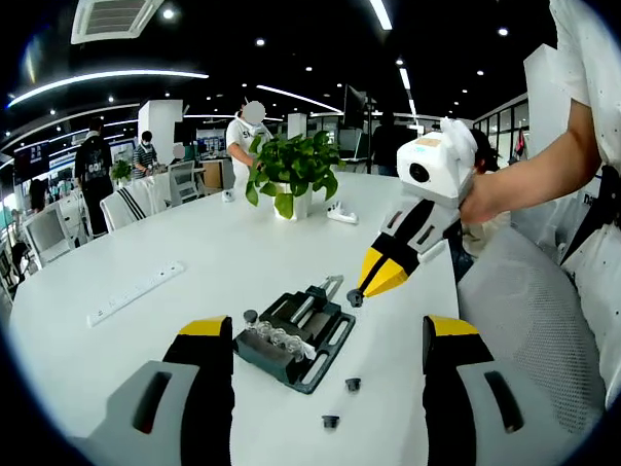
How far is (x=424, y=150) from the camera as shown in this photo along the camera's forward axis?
6.86 inches

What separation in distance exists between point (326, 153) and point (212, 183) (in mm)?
3794

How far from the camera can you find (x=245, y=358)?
0.242 m

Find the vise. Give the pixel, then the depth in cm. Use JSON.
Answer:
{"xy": [292, 341], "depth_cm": 22.4}

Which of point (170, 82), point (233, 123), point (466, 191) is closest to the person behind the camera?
point (466, 191)

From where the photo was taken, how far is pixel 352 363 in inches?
9.73

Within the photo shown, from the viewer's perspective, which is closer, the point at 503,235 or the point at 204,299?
the point at 503,235

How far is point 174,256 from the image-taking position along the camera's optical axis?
0.498 m

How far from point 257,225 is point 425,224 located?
22.03 inches

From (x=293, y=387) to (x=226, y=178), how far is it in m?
4.186

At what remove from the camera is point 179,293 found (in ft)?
1.225

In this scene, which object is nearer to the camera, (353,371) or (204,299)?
(353,371)

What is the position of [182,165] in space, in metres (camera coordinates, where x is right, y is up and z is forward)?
(-1.578, 0.810, 2.210)

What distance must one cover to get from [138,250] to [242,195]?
61.1cm

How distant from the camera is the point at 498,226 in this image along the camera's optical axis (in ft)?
2.152

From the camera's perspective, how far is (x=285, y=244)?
0.559 meters

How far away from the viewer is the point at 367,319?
32.1cm

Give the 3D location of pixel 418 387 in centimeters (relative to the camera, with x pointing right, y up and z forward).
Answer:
(13.4, -19.8, 19.5)
